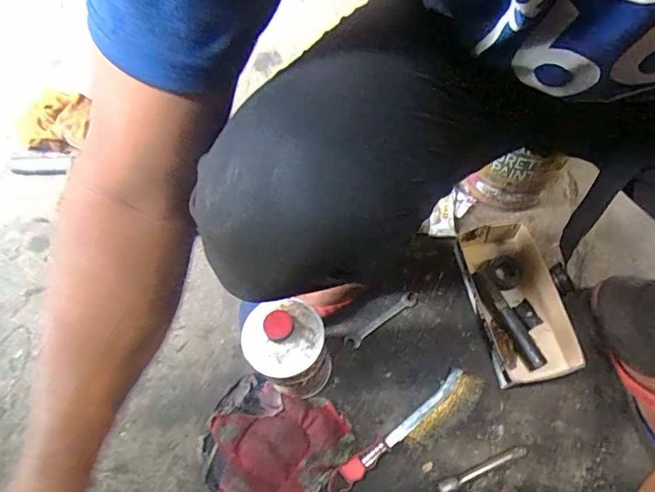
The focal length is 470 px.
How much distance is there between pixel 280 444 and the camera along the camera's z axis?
1.942 ft

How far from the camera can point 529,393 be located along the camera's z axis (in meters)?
0.615

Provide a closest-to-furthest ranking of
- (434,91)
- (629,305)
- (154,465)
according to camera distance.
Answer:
(434,91) → (629,305) → (154,465)

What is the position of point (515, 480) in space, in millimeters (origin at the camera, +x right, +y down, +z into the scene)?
(241, 300, 567)

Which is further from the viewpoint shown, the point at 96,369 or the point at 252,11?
the point at 96,369

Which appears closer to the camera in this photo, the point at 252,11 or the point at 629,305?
the point at 252,11

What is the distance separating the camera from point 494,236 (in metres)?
0.705

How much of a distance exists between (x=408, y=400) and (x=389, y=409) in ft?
0.099

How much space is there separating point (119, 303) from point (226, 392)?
0.356 metres

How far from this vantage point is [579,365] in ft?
1.912

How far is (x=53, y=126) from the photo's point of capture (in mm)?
803

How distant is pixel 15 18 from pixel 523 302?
91.7 cm

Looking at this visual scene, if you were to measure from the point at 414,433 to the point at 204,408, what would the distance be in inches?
11.09

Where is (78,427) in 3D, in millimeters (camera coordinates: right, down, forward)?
(-167, 123, 322)

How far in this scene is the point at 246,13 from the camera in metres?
0.252

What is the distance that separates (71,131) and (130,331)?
57.2cm

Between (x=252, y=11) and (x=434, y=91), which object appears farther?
(x=434, y=91)

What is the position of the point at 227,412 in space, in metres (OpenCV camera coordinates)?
(-0.132, 0.223, 0.622)

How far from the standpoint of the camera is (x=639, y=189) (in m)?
0.407

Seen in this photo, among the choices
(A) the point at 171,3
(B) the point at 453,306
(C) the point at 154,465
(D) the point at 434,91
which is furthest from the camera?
(B) the point at 453,306

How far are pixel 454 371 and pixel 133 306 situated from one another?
1.469 feet

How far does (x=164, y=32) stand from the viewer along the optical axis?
24.4 cm

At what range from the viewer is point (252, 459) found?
1.936ft
